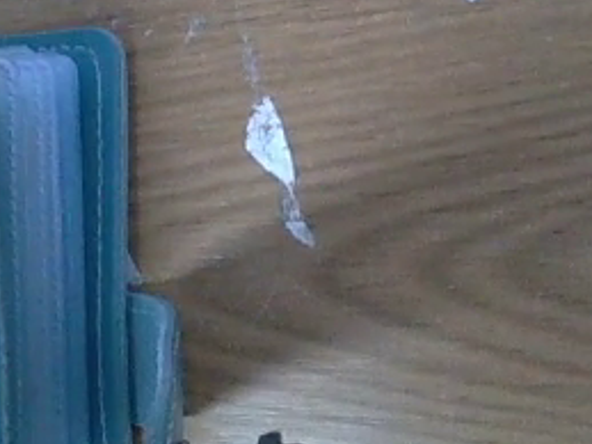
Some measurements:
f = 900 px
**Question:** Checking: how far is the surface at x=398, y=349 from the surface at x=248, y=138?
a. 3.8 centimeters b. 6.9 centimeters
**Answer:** a

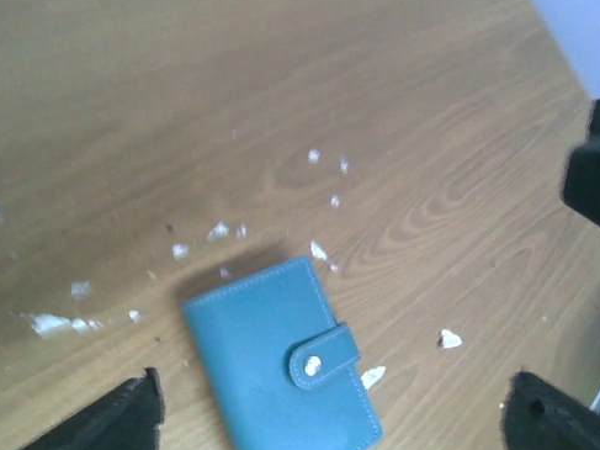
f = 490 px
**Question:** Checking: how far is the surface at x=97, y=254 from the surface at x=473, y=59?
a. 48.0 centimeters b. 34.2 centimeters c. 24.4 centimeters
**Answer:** b

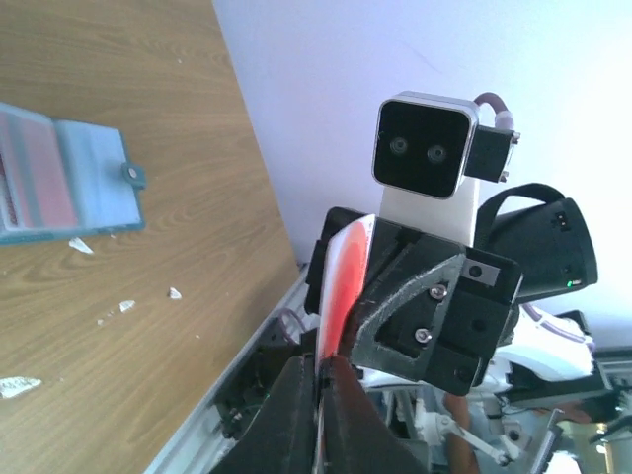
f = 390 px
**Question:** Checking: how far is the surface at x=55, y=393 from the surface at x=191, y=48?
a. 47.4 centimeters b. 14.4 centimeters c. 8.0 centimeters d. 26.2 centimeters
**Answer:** a

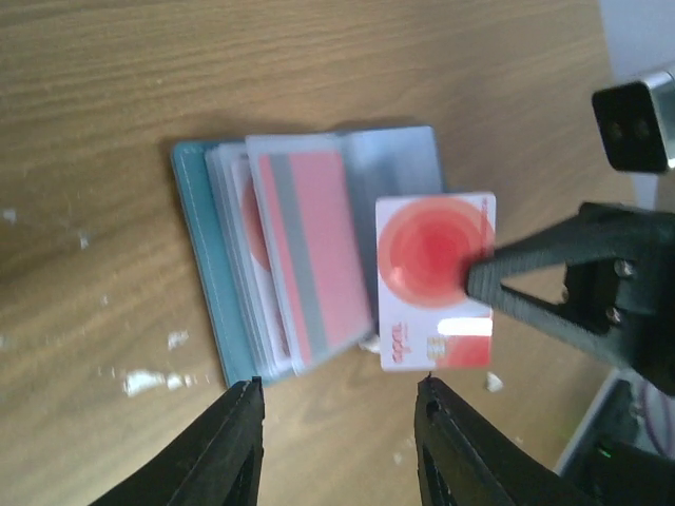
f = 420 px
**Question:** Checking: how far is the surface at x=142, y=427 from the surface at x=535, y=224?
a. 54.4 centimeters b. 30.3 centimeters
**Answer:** b

